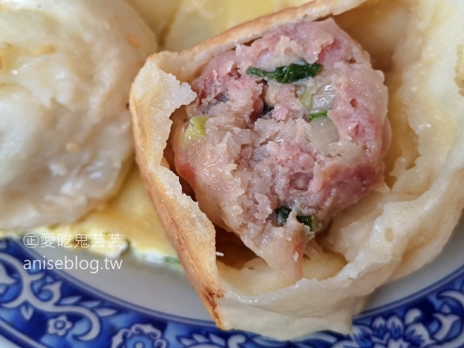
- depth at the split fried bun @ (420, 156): 16cm
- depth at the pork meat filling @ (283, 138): 17cm
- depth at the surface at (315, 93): 17cm
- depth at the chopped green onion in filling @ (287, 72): 17cm
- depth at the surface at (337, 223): 17cm
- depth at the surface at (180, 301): 18cm
